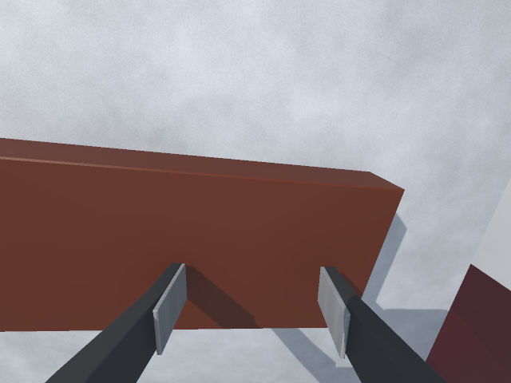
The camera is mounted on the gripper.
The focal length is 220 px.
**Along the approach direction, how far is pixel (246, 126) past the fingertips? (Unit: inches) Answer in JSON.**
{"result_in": 1.1}

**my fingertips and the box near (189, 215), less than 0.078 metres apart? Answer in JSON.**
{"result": true}

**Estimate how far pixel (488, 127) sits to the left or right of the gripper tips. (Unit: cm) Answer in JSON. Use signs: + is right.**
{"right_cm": 15.5}

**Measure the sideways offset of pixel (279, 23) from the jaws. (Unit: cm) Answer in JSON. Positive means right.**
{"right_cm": 1.4}

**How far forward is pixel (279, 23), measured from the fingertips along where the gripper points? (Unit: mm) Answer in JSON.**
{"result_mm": 21}

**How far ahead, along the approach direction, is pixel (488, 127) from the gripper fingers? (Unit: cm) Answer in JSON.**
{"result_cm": 4.4}

